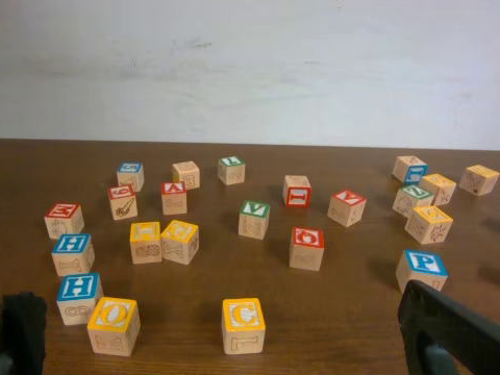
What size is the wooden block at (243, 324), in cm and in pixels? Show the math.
True size ≈ 4.2 cm
Edge pixels: (243, 298), (243, 353)
Size in pixels = 353 - 298 = 55 px
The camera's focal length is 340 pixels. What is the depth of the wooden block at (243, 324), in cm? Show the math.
Distance = focal length * true size / size in pixels = 340 * 4.2 / 55 = 26.0 cm
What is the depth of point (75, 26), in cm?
53.9
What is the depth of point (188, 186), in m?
0.480
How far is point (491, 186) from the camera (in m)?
0.479
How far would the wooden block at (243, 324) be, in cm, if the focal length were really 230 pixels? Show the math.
Distance = focal length * true size / size in pixels = 230 * 4.2 / 55 = 17.6 cm
